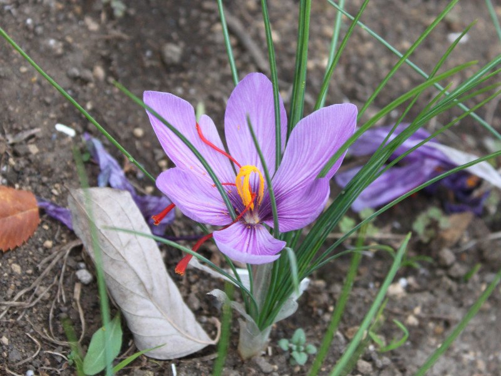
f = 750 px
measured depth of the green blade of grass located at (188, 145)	16.8 cm
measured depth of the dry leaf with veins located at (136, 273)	21.0 cm
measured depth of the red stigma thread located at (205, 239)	18.6 cm
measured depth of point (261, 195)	19.0 cm
